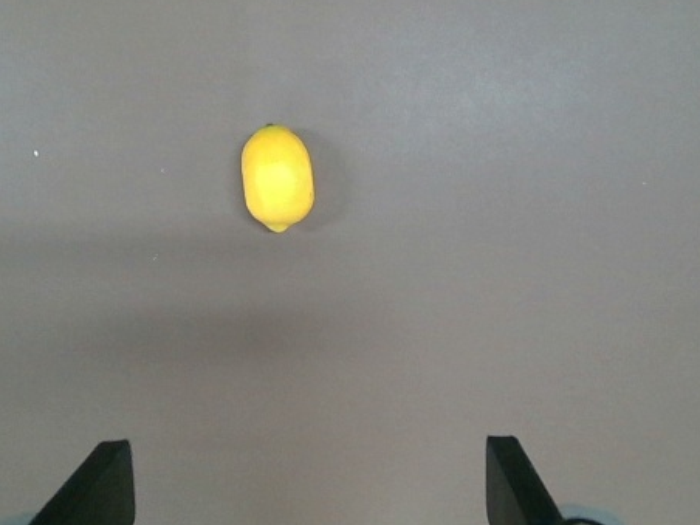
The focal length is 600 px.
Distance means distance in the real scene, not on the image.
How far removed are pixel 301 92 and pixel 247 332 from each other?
230 millimetres

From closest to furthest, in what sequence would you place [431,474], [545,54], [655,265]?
[545,54]
[655,265]
[431,474]

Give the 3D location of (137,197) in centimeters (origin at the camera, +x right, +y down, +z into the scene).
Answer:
(-19.8, -6.1, 55.3)

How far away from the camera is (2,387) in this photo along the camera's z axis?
58.9 centimetres

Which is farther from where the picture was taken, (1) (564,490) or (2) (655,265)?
(1) (564,490)

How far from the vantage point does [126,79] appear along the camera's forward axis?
53.4cm

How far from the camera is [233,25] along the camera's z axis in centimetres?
52.4

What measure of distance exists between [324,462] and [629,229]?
367mm

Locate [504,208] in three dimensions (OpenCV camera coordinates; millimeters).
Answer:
(142, -50, 551)

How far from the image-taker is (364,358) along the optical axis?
0.580 meters

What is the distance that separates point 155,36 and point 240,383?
332mm

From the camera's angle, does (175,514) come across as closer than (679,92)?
No

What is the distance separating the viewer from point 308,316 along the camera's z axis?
22.56 inches

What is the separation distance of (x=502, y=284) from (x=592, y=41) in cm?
23.4

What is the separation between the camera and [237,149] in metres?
0.544

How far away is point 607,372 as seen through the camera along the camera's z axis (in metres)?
0.580

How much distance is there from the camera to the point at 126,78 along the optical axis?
1.749ft

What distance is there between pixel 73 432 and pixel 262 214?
302mm

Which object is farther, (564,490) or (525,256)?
(564,490)

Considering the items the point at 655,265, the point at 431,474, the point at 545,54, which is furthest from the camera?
the point at 431,474

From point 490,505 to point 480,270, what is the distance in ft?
1.407

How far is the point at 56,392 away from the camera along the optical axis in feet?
1.934

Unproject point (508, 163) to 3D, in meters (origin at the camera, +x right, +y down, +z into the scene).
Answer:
(0.145, -0.091, 0.544)
